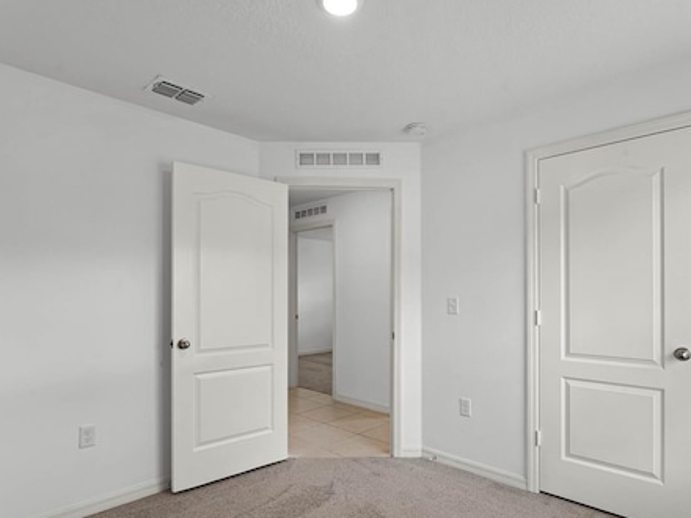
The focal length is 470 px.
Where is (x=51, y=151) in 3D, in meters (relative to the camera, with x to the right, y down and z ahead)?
(-1.58, -0.57, 2.61)

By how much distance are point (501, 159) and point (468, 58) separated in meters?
0.93

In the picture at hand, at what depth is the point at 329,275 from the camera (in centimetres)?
1008

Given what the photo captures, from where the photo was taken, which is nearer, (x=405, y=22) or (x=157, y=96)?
(x=405, y=22)

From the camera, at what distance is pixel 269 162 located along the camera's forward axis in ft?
11.9

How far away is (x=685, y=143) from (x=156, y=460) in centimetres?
348

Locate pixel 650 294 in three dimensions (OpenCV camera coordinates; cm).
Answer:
(160, 19, 243)

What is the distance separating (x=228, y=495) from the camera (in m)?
2.83

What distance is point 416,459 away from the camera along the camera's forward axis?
135 inches

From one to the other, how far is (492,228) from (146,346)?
236 cm

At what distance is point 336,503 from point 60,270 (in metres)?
2.03

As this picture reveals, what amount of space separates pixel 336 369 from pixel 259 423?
7.64 ft

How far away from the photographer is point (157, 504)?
8.94 feet

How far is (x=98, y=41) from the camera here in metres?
2.25

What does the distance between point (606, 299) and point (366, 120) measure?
185 cm

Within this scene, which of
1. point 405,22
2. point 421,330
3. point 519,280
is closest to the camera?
point 405,22

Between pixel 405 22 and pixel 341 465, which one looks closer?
pixel 405 22

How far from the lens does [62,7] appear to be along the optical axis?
1998 mm

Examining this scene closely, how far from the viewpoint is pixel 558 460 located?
2.75m

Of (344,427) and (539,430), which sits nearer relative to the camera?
(539,430)

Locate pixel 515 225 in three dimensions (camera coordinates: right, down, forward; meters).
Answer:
(1.11, -0.21, 3.05)

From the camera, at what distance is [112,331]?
2.79m

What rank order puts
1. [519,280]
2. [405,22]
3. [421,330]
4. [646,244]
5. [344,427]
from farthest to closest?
[344,427], [421,330], [519,280], [646,244], [405,22]
